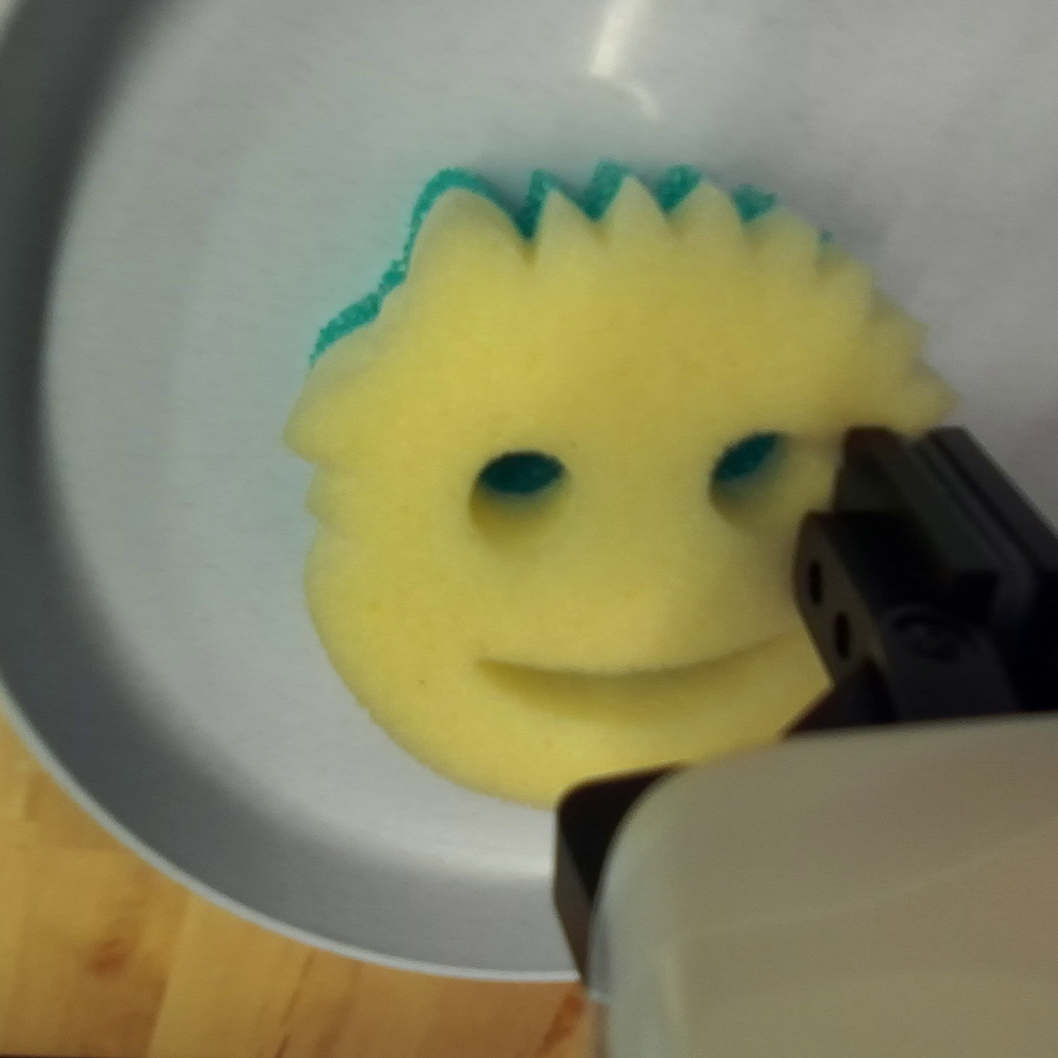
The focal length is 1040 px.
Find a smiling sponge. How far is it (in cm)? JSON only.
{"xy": [600, 376], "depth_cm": 14.3}
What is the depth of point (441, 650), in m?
0.16
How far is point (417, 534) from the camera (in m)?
0.15
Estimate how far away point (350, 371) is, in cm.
14.0
